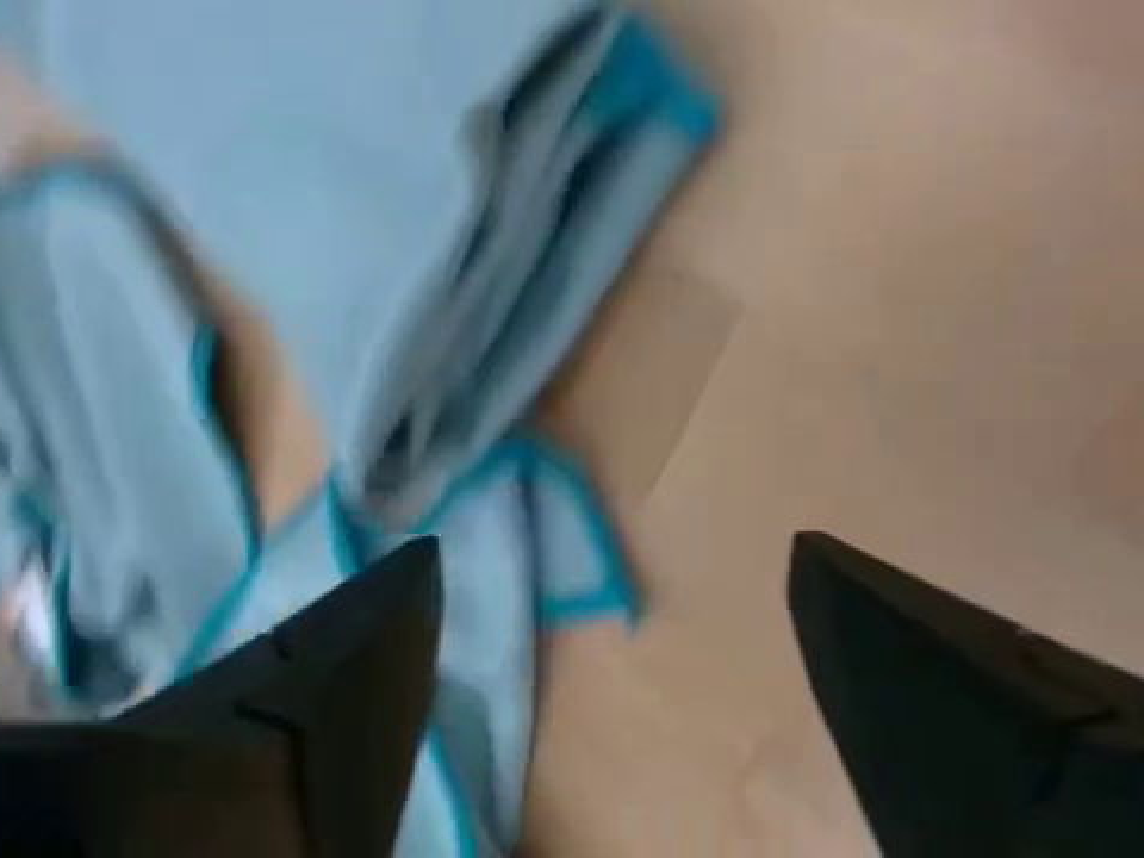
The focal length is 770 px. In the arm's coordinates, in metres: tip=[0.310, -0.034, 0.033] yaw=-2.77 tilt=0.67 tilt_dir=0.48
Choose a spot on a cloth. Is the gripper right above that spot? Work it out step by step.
Cloth: pixel (411, 156)
Where the gripper would land: (737, 464)
Gap right in the picture ≈ -0.076 m
Gap up in the picture ≈ 0.049 m
Picture right, in the arm's axes = (cos(yaw), sin(yaw)) = (cos(-2.77), sin(-2.77)) = (-0.932, -0.363)
Picture up, in the arm's axes = (-sin(yaw), cos(yaw)) = (0.363, -0.932)
Move = gap right × picture right + gap up × picture up = -0.076 × (-0.932, -0.363) + 0.049 × (0.363, -0.932) = (0.089, -0.018) m
Target = tip + move = (0.310, -0.034) + (0.089, -0.018) = (0.399, -0.052) m
Length of the move = √(0.089² + (-0.018)²) = 0.091 m
Lined up (within 0.02 m)? 0.091 ≥ 0.02, so no
